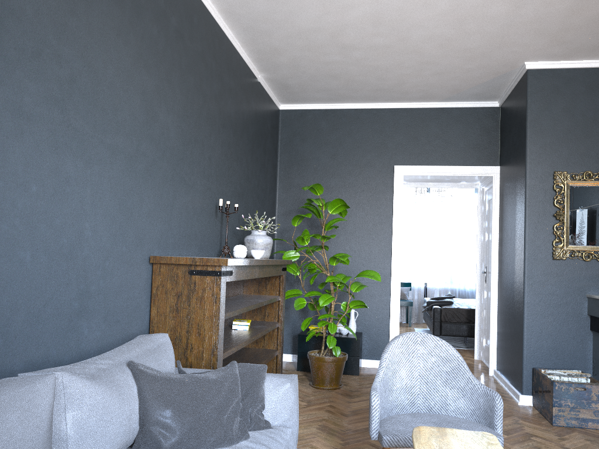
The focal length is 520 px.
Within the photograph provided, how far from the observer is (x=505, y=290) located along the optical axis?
523 cm

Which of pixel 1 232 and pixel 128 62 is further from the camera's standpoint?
pixel 128 62

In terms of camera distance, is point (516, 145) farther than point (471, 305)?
No

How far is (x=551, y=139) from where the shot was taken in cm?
456

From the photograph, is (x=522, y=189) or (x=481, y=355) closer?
(x=522, y=189)

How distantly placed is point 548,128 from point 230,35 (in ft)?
9.41

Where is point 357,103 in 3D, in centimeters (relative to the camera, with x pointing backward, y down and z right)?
(-598, -149, 66)

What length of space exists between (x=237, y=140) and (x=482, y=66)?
7.68 feet

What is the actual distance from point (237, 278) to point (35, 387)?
5.51 ft

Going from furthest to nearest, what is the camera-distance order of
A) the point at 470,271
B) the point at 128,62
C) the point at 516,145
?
the point at 470,271 → the point at 516,145 → the point at 128,62

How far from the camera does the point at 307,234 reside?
480 centimetres

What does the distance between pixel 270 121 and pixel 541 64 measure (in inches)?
107

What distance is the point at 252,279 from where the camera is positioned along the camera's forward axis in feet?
15.4

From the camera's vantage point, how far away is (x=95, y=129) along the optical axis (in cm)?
235

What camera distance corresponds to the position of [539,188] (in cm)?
456

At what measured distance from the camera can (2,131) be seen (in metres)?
1.79

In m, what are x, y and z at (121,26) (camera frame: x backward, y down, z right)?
(-2.55, -1.02, -0.88)

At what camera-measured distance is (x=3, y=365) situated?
1.83 meters

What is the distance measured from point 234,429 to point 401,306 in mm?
8435

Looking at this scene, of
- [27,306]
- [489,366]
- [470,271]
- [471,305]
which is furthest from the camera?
[470,271]

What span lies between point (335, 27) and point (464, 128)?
2391 mm

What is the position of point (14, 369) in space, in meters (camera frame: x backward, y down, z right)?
(-1.88, 0.50, -1.03)

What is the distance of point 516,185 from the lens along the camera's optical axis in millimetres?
4893
